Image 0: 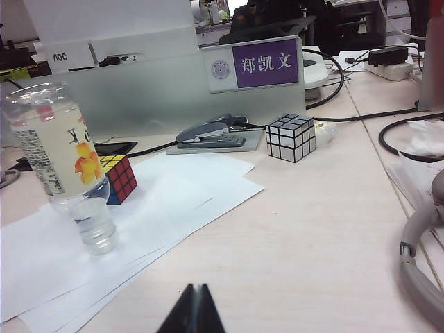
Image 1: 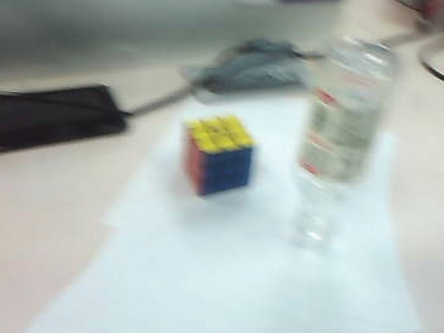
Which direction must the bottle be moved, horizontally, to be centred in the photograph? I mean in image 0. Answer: right
